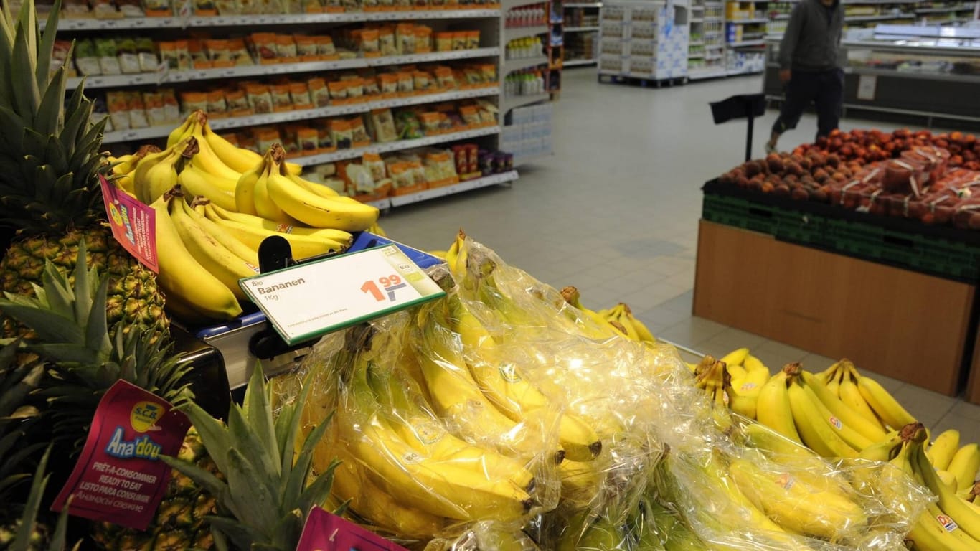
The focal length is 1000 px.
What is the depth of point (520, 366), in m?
0.965
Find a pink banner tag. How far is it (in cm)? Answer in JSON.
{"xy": [125, 458], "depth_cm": 74.8}
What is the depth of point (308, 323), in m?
0.857
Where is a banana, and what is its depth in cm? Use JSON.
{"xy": [417, 468], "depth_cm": 82.3}
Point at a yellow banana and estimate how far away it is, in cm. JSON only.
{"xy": [435, 430], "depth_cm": 87.5}
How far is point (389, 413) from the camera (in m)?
0.880
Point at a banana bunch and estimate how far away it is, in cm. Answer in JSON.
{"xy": [864, 395], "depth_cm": 147.9}
